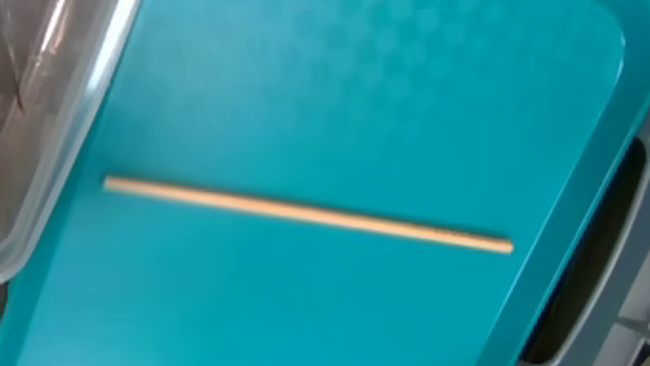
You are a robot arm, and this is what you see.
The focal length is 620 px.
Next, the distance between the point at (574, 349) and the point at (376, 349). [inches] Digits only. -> 4.6
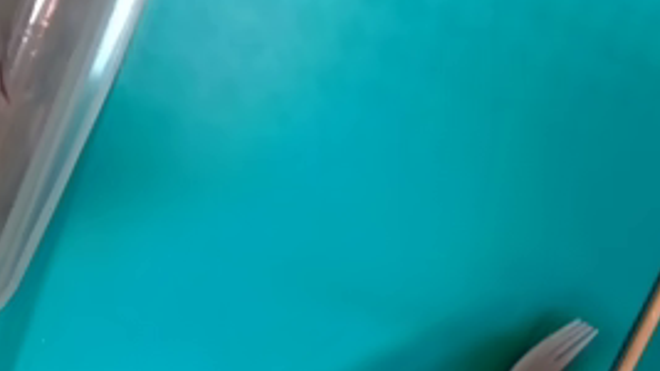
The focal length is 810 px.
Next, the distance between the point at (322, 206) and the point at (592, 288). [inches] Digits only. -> 5.6
